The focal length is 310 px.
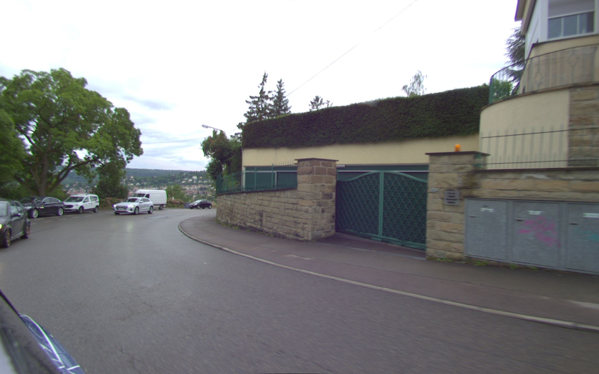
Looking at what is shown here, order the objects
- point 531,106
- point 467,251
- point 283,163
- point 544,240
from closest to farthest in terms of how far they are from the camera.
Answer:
point 544,240, point 467,251, point 531,106, point 283,163

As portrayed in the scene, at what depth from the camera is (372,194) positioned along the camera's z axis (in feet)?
31.9

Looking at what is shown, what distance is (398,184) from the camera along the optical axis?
8.96 metres

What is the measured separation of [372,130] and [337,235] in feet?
16.8

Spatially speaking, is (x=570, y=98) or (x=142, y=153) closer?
(x=570, y=98)

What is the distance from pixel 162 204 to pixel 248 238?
33.4m

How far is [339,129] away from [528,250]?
9682 mm

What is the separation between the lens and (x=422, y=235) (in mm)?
8261

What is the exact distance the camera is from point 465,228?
6665mm

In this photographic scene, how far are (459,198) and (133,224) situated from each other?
2413 cm

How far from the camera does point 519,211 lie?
19.9 feet

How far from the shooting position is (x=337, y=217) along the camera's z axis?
10.7 meters

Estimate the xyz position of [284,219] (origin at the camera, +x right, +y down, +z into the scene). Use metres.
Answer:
(-0.40, 1.22, 11.50)

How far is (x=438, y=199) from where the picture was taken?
277 inches

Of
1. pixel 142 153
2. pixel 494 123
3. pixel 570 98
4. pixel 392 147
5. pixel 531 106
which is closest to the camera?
pixel 570 98

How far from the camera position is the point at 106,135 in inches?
1418

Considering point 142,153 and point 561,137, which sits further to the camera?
point 142,153

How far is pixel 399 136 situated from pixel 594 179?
7640 millimetres

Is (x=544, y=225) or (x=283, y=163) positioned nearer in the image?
(x=544, y=225)

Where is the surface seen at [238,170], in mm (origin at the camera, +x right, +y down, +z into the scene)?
(-3451, -905, 19186)

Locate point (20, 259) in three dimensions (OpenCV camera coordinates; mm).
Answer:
(-7450, 1947, 8438)

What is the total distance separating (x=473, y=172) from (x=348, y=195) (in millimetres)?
4500

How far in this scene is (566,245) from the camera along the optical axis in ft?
18.4
